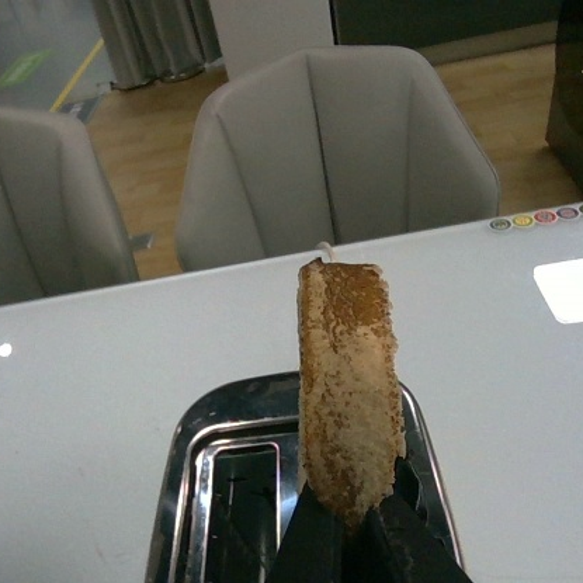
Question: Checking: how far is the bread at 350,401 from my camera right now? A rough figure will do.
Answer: The range from the camera to the bread at 350,401 is 3 inches.

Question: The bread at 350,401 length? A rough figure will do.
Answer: Measured along its longest side, the bread at 350,401 is about 2 inches.

